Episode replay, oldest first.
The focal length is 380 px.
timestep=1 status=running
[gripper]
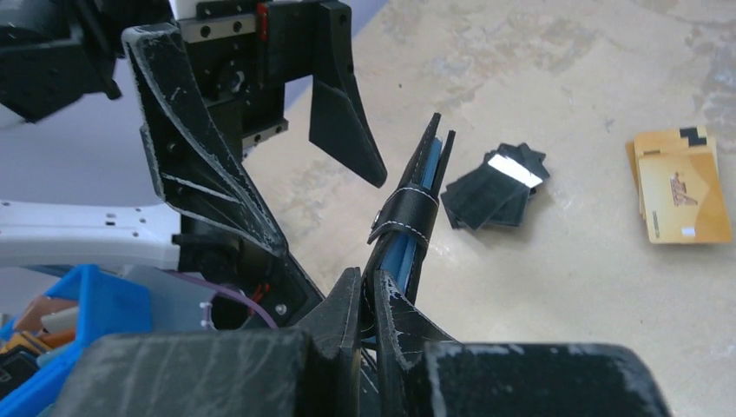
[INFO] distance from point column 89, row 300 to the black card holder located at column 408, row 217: 577 millimeters
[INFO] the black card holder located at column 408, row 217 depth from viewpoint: 148 millimeters
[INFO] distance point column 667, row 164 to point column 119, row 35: 454 millimeters
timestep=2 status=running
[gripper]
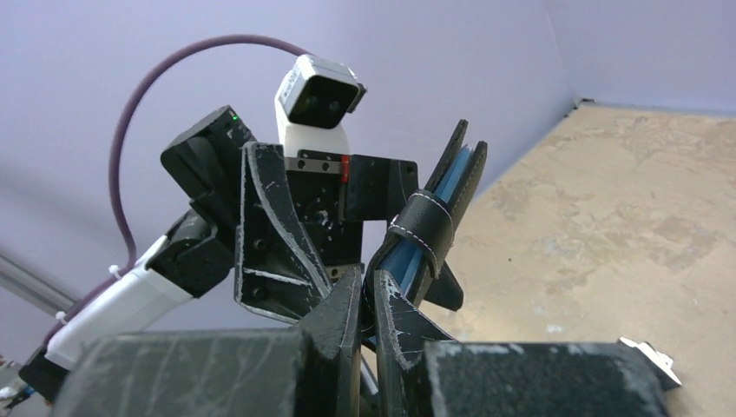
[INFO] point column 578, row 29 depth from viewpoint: 747 millimeters
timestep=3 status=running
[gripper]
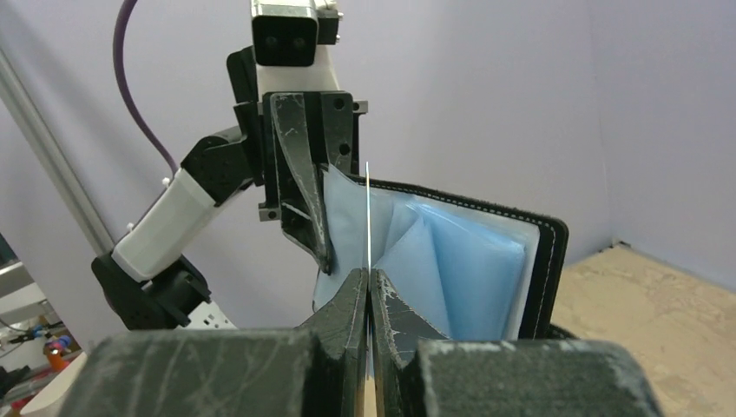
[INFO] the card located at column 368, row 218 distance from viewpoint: 178 millimeters
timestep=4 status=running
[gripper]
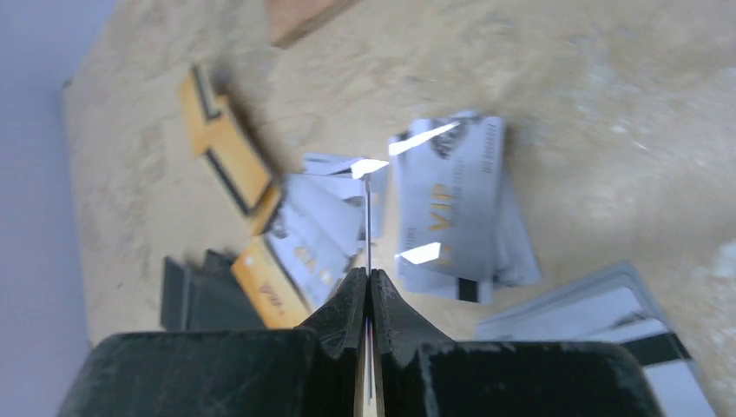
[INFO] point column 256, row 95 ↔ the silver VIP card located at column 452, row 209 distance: 230 millimeters
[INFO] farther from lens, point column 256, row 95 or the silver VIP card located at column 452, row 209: point column 256, row 95
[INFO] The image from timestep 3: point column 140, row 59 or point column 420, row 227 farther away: point column 140, row 59
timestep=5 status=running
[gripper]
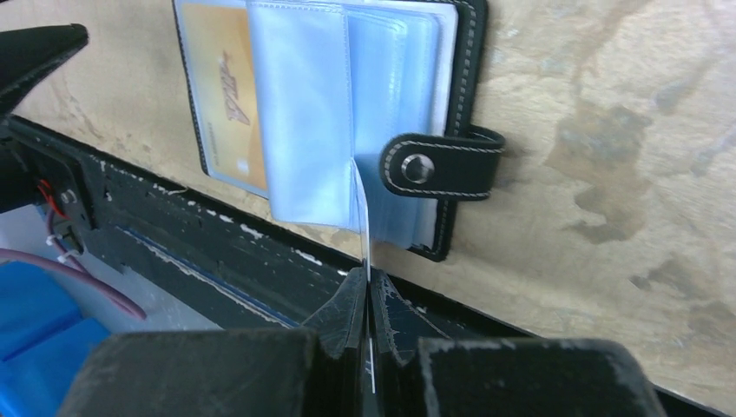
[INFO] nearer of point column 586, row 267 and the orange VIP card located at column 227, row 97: point column 586, row 267
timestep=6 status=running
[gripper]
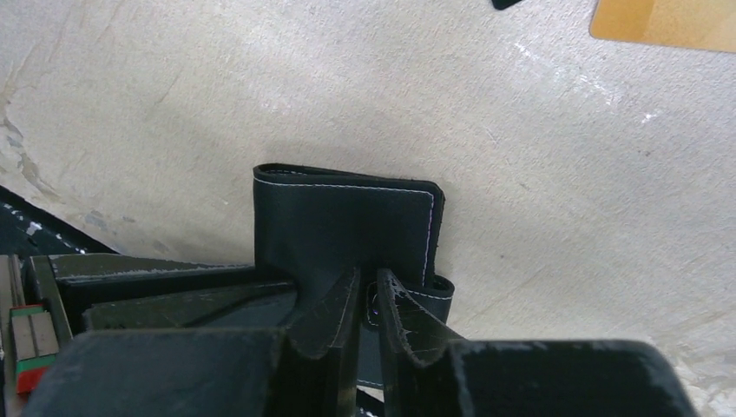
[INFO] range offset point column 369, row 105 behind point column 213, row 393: 113 millimeters
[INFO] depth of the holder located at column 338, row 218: 154 millimeters
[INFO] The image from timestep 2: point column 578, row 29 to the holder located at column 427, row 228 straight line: 805 millimeters
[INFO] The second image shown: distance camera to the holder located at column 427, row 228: 149 millimeters
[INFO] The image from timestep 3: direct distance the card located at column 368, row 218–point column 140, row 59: 653 millimeters
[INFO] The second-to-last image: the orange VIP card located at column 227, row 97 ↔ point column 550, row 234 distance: 157 millimeters
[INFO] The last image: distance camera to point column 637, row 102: 125 millimeters
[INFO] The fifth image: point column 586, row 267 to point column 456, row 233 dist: 50 millimeters
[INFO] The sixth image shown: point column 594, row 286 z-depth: 154 millimeters
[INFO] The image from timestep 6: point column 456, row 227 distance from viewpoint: 155 millimeters
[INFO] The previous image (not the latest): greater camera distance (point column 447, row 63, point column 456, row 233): point column 456, row 233
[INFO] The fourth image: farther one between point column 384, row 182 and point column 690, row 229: point column 384, row 182
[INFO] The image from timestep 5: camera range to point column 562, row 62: 114 millimeters
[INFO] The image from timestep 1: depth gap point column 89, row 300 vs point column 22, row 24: 309 millimeters
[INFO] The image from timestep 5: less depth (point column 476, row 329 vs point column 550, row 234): point column 550, row 234
